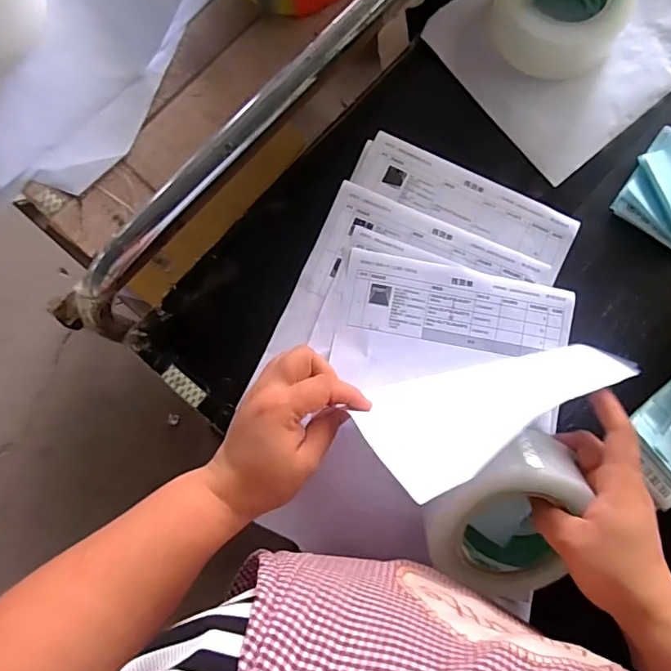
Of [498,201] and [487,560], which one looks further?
[498,201]

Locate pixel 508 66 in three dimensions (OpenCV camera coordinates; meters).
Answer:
(0.175, -0.268, 0.487)

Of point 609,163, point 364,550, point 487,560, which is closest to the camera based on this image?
point 487,560

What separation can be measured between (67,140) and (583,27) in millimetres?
479

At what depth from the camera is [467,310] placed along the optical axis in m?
0.45

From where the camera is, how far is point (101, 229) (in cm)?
44.7

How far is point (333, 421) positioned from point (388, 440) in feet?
0.17

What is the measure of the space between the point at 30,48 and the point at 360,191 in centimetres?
31.0

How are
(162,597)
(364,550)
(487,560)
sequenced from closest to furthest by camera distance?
1. (162,597)
2. (487,560)
3. (364,550)

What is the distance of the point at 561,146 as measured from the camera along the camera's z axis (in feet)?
1.54

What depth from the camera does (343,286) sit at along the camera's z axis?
455 millimetres

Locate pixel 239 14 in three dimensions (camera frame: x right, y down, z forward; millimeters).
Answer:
(-84, -290, 468)

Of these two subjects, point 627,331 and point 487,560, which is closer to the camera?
point 487,560

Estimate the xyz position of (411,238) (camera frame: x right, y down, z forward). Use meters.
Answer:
(0.073, -0.091, 0.461)

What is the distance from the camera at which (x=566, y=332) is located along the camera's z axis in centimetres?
43.6

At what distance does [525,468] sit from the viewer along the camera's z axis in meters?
0.32

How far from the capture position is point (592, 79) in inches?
18.73

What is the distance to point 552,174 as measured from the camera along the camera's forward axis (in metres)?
0.47

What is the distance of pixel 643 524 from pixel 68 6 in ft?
2.06

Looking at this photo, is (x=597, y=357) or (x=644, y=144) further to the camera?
(x=644, y=144)

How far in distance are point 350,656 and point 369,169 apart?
0.40 meters

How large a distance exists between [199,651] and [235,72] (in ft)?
1.45

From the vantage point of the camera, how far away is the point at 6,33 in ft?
1.51
